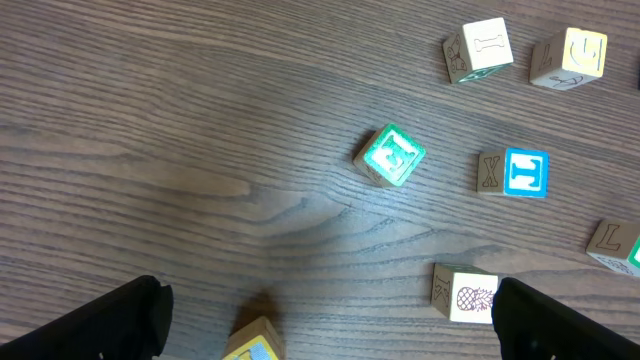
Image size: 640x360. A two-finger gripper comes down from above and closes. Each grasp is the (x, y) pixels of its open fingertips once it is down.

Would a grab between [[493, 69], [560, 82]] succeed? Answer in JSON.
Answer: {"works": false, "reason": "finger_hits_object"}

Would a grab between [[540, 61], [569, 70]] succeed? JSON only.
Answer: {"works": false, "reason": "too_narrow"}

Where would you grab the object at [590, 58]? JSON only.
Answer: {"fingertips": [[548, 116], [563, 17]]}

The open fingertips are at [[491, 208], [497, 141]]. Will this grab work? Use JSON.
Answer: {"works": true}

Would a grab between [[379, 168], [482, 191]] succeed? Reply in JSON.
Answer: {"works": false, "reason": "finger_hits_object"}

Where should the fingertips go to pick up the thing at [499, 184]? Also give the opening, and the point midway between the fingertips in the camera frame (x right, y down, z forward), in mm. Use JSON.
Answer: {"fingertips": [[494, 219], [509, 132]], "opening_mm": 65, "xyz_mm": [130, -4, 233]}

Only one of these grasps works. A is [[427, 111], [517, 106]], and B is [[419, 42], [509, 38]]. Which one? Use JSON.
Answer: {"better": "B", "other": "misses"}

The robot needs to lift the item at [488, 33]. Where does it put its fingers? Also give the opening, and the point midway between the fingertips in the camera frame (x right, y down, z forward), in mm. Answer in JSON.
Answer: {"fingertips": [[423, 85], [514, 41]], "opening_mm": 79, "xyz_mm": [108, -86, 234]}

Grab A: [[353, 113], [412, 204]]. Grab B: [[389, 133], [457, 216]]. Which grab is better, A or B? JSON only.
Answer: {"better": "A", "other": "finger_hits_object"}

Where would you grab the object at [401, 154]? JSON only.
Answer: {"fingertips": [[352, 133], [411, 184]]}

